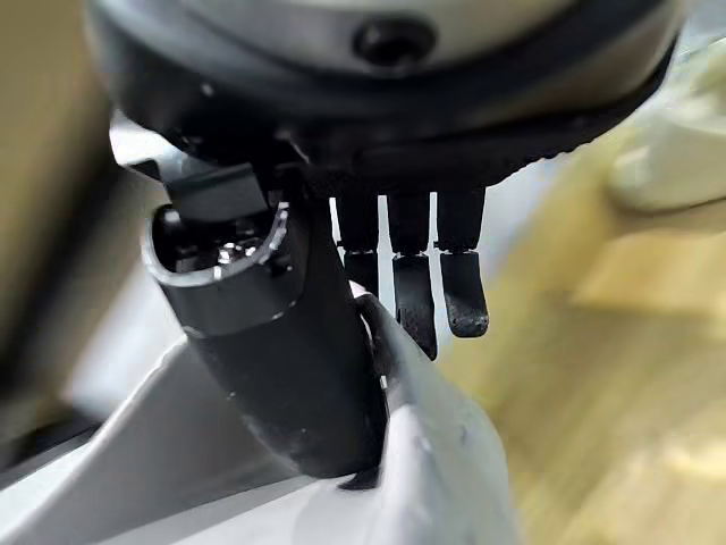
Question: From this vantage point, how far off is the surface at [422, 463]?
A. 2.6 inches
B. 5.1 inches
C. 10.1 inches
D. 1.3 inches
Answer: A

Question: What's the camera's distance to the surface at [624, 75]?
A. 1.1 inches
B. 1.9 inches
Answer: B

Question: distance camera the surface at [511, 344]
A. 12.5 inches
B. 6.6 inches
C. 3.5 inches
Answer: A

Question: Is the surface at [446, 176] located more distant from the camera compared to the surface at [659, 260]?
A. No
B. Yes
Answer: A

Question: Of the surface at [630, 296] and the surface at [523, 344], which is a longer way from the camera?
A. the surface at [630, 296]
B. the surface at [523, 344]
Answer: B

